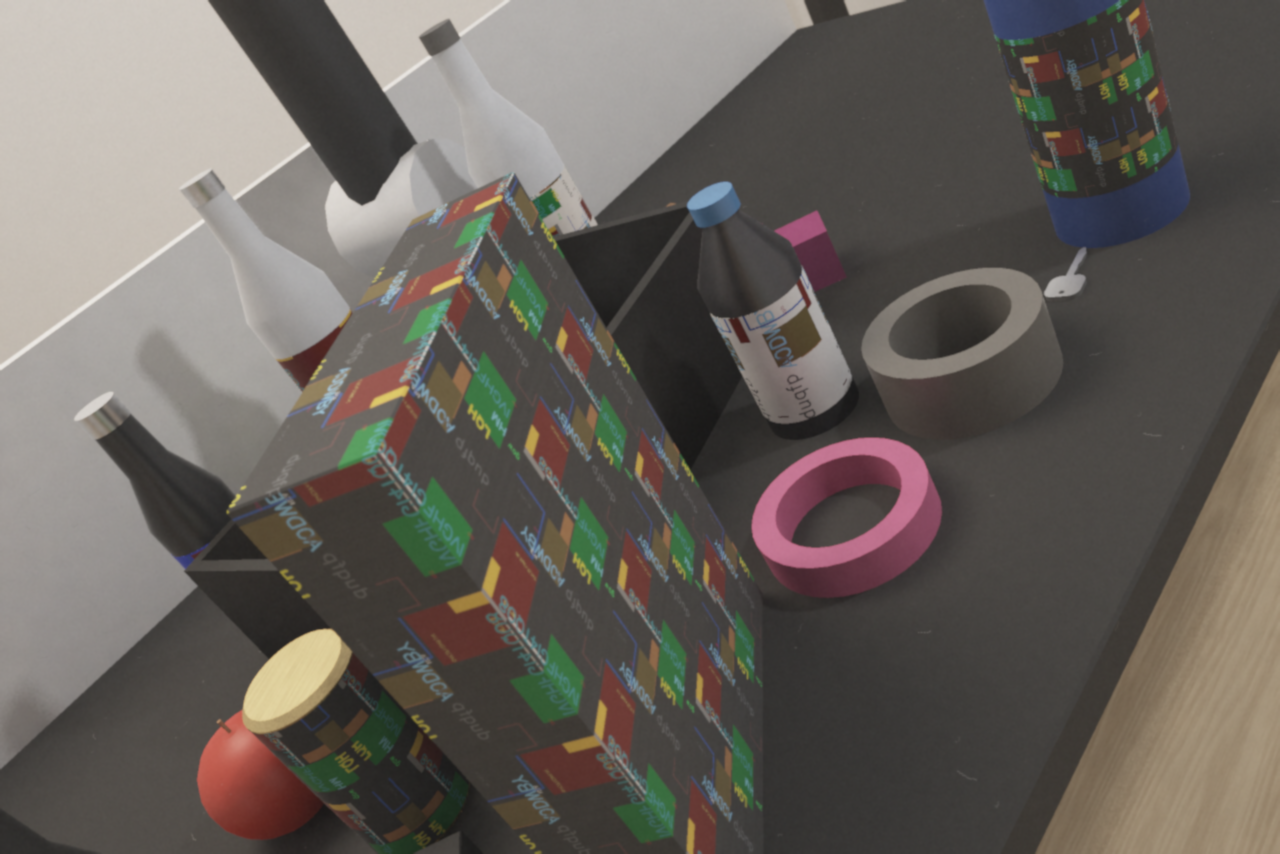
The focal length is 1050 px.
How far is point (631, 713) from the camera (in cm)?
39.6
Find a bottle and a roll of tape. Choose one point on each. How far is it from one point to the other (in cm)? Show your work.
Bottle: at (770, 319), depth ≈ 65.4 cm
Roll of tape: at (975, 374), depth ≈ 60.2 cm
Gap across the image ≈ 11.7 cm
Depth gap = 65.4 − 60.2 = 5.2 cm
Straight-line distance = √(gap across the image² + depth gap²) = √(11.7² + 5.2²) = 12.8 cm
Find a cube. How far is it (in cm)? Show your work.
Position in the image: (814, 250)
Edges: (796, 220), (826, 286)
Size in pixels = √((826 − 796)² + (286 − 220)²) = 72 px
Physical size ≈ 6.0 cm
Depth = focal length × physical size / size in pixels = 1050 × 6.0 / 72 = 87.5 cm
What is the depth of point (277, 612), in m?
0.690
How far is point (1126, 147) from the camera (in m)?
0.669
